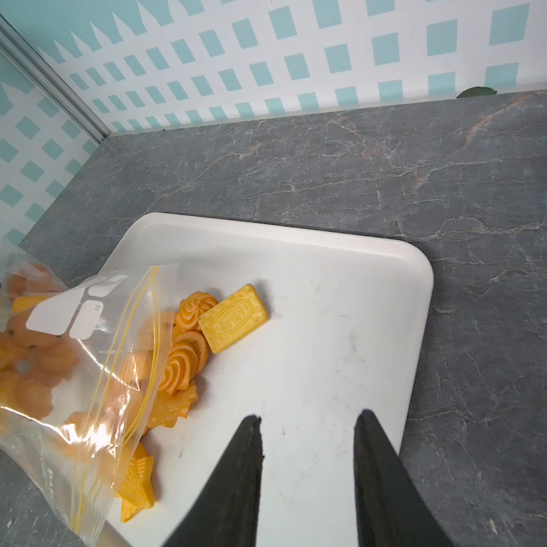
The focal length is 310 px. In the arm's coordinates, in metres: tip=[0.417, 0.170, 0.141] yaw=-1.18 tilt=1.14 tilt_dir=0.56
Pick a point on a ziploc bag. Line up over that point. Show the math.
Ziploc bag: pixel (81, 361)
Where the gripper would land: (376, 476)
Offset right in the image: about -0.202 m
Offset up in the image: about 0.067 m
Image right, in the arm's axes = (cos(yaw), sin(yaw)) = (cos(-1.18), sin(-1.18)) = (0.381, -0.925)
Image up, in the arm's axes = (-sin(yaw), cos(yaw)) = (0.925, 0.381)
Move = offset right * image right + offset up * image up = -0.202 * (0.381, -0.925) + 0.067 * (0.925, 0.381) = (-0.015, 0.212) m
Target = tip + move = (0.417, 0.170) + (-0.015, 0.212) = (0.402, 0.382) m
Length of the move = sqrt((-0.015)^2 + 0.212^2) = 0.213 m
Lined up before the move (within 0.02 m)? 0.213 >= 0.02, so no
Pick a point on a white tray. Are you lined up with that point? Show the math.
White tray: pixel (327, 331)
Where the gripper would land: (376, 476)
Offset right in the image: about -0.026 m
Offset up in the image: about 0.093 m
Image right, in the arm's axes = (cos(yaw), sin(yaw)) = (cos(-1.18), sin(-1.18)) = (0.381, -0.925)
Image up, in the arm's axes = (-sin(yaw), cos(yaw)) = (0.925, 0.381)
Move = offset right * image right + offset up * image up = -0.026 * (0.381, -0.925) + 0.093 * (0.925, 0.381) = (0.076, 0.059) m
Target = tip + move = (0.417, 0.170) + (0.076, 0.059) = (0.493, 0.229) m
Length of the move = sqrt(0.076^2 + 0.059^2) = 0.096 m
Lined up (within 0.02 m)? 0.096 >= 0.02, so no
